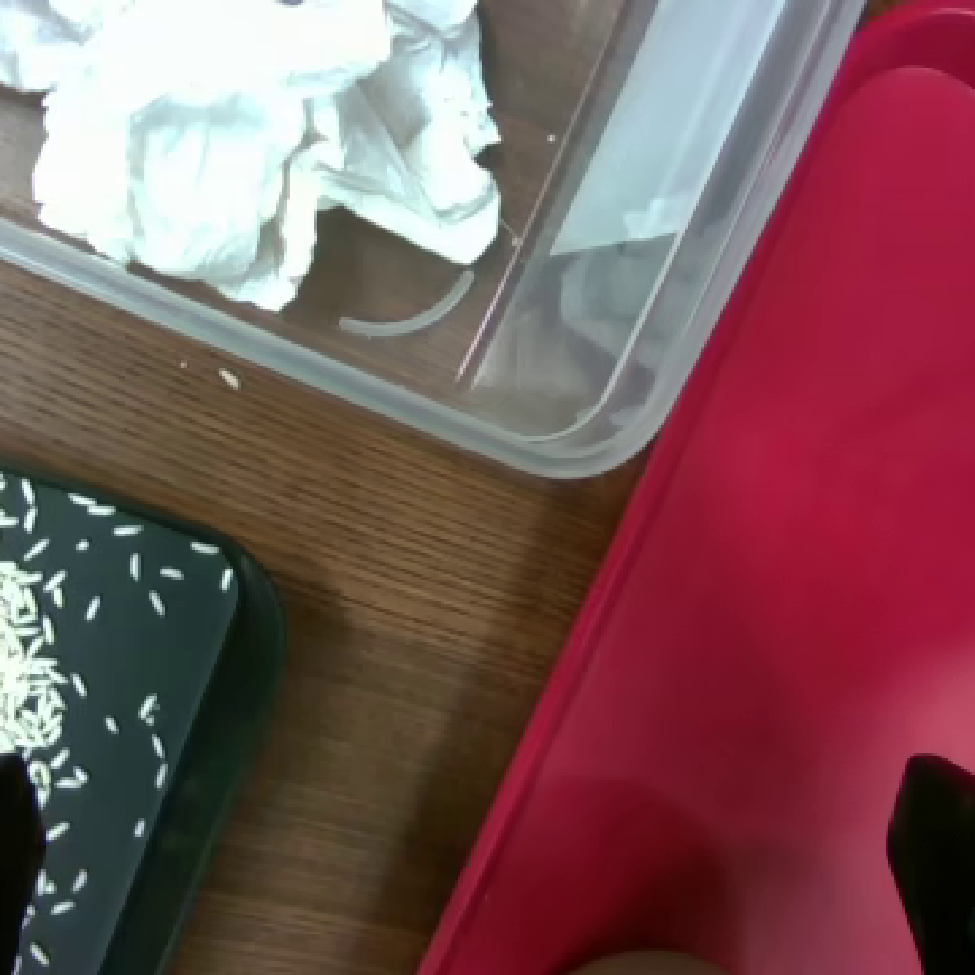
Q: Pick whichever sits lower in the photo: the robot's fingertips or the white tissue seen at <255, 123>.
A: In the photo, the robot's fingertips appear lower than the white tissue seen at <255, 123>.
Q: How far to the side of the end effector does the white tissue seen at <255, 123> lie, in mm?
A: Probably 44 mm to the left.
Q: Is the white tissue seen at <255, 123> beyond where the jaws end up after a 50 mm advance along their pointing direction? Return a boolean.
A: True
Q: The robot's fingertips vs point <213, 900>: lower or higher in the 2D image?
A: In the 2D image, the robot's fingertips appear higher than point <213, 900>.
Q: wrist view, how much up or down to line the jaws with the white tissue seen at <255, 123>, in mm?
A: About 61 mm up.
